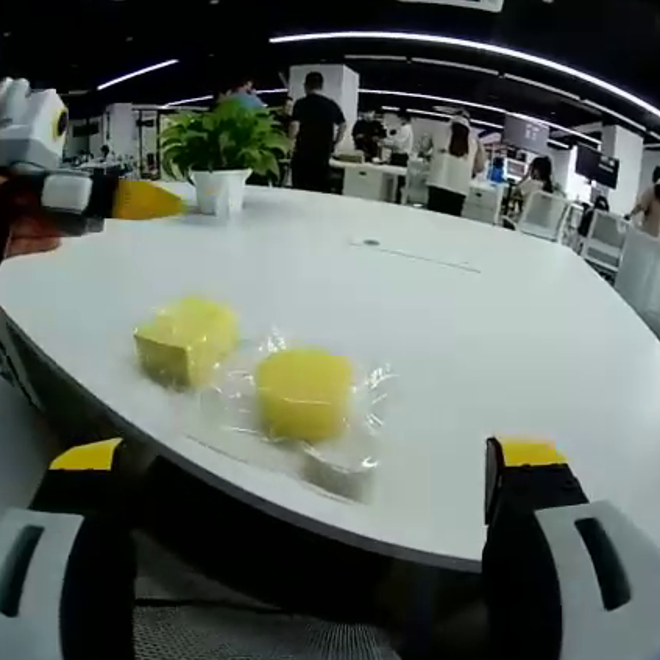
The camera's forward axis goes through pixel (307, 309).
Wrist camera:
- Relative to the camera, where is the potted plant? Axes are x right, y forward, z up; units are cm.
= (-20.2, 74.6, 39.9)
